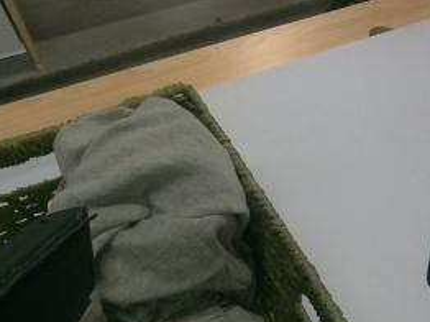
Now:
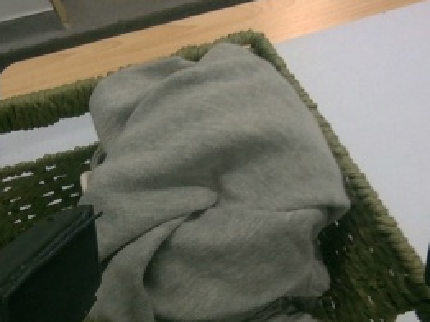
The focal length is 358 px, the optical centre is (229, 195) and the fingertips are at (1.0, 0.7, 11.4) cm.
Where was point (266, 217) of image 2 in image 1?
[180, 223]
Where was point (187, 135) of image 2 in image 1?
[121, 167]
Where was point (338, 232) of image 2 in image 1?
[258, 237]
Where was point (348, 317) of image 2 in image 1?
[276, 309]
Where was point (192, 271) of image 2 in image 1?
[129, 266]
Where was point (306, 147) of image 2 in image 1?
[208, 171]
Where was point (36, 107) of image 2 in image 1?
[10, 150]
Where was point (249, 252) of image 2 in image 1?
[170, 249]
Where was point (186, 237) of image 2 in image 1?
[123, 240]
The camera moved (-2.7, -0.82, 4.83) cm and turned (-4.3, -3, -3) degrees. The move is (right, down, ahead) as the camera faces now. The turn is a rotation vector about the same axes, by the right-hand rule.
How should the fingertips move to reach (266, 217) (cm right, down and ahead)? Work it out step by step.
Match in image 1: (180, 223)
Lens distortion: small
With the camera's turn undone = (180, 223) rotated by (4.3, 3, 3) degrees = (198, 194)
Shift in x = 198 - 266 = -68 px
Pixels from centre = 198 - 229 = -31 px
Depth = (focal length × move right - pixels from centre × move ahead) / shift = (358 × (-2.7) - (-31) × 4.83) / (-68) = (-966.6 - (-149.73)) / (-68) = -816.87 / (-68) = 12.0 cm
Right of the camera = (x - centre x) × depth / focal length = (266 - 229) × 12.0 / 358 = 1.2 cm
Down from the camera = (y - centre y) × depth / focal length = (217 - 195) × 12.0 / 358 = 0.7 cm
Offset = (right, down, depth) - fingertips = (1.2, 0.7, 12.0) - (1.0, 0.7, 11.4) = (0.2, 0.0, 0.6) cm
Would closing now pinch that exact spot? maybe
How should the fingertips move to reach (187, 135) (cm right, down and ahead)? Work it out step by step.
Match in image 1: (121, 167)
Lens distortion: small
With the camera's turn undone = (121, 167) rotated by (4.3, 3, 3) degrees = (143, 135)
Shift in x = 143 - 187 = -44 px
Pixels from centre = 143 - 229 = -86 px
Depth = (focal length × move right - pixels from centre × move ahead) / shift = (358 × (-2.7) - (-86) × 4.83) / (-44) = (-966.6 - (-415.38)) / (-44) = -551.22 / (-44) = 12.5 cm
Right of the camera = (x - centre x) × depth / focal length = (187 - 229) × 12.5 / 358 = -1.5 cm
Down from the camera = (y - centre y) × depth / focal length = (135 - 195) × 12.5 / 358 = -2.1 cm
Offset = (right, down, depth) - fingertips = (-1.5, -2.1, 12.5) - (1.0, 0.7, 11.4) = (-2.5, -2.8, 1.1) cm
Would closing now pinch that exact spot? no
